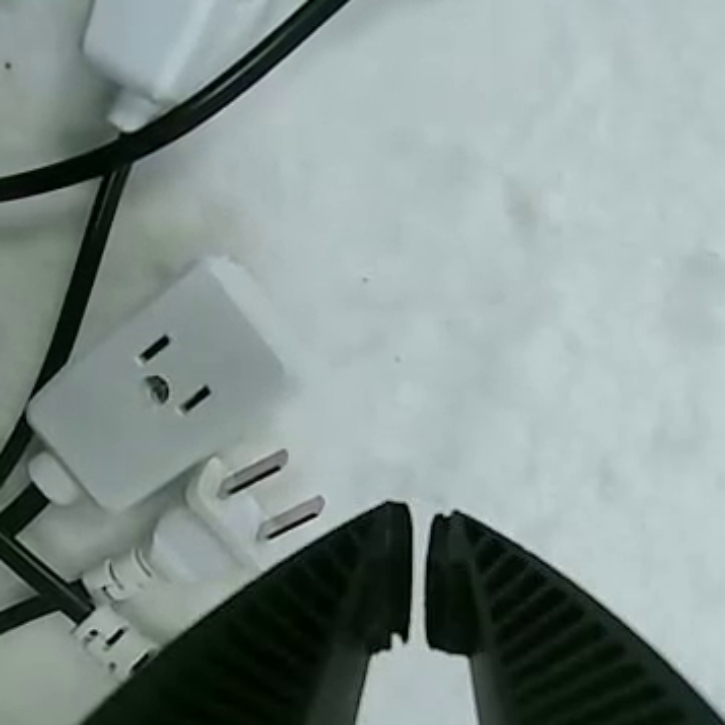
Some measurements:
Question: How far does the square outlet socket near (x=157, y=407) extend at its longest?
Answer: It measures roughly 4.9 cm.

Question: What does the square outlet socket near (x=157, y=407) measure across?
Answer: 3.0 cm wide.

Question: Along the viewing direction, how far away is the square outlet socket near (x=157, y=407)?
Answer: The square outlet socket near (x=157, y=407) sits about 17.3 cm away.

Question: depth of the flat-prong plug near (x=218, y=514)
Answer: 18.0 cm, roughly.

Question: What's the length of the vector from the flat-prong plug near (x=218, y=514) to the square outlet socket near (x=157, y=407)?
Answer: Roughly 2.4 cm in a straight line.

